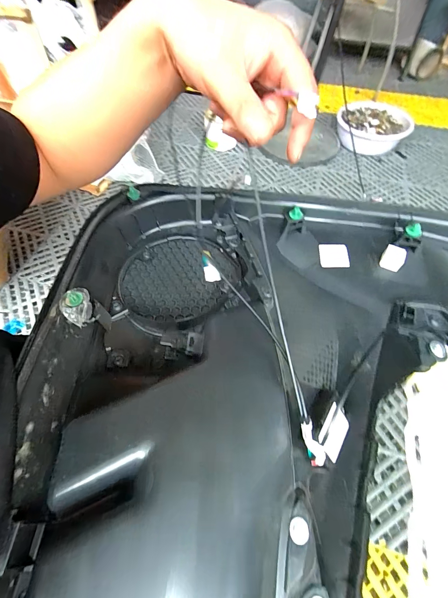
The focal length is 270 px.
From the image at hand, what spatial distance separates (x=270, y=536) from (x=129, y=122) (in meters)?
0.393

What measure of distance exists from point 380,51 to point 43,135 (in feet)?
8.663

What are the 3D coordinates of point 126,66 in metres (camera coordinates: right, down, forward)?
(-0.089, -0.213, 0.251)

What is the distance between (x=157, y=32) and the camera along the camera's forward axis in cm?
21.8

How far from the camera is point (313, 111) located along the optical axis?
0.201 meters

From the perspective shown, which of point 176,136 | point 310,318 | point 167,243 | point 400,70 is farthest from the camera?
point 400,70

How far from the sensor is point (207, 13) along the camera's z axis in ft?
0.716

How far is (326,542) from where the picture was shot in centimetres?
23.3

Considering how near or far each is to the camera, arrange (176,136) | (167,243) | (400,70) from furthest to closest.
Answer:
(400,70) > (176,136) > (167,243)

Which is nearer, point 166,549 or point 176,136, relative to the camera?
point 166,549

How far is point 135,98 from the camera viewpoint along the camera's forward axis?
0.881ft

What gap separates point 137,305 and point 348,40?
8.507ft

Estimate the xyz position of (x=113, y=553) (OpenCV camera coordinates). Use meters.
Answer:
(-0.074, 0.171, 0.185)

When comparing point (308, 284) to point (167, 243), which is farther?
point (167, 243)

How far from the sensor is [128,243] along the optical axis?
1.371 feet

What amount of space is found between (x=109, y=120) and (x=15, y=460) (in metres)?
0.332

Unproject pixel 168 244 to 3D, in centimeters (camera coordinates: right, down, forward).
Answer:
(-8.8, -8.6, 43.6)

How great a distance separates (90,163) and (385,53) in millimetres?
2653

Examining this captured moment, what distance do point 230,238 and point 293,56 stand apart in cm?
24.4

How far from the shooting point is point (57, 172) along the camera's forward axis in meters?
0.321

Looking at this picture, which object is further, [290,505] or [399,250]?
[399,250]

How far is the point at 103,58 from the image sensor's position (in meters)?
0.259

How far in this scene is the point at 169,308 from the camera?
1.260 feet
